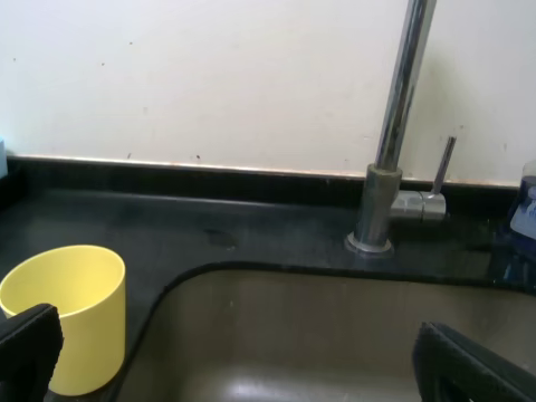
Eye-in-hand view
How far ahead of the fingertips is the yellow cup, measured along the gripper's pointing direction? A rough figure will do. Tell me briefly.
Looks like 133 mm.
Find the left/right offset of the yellow cup relative to the tips of the gripper. A rough figure will do. Tell me briefly.
134 mm left, roughly.
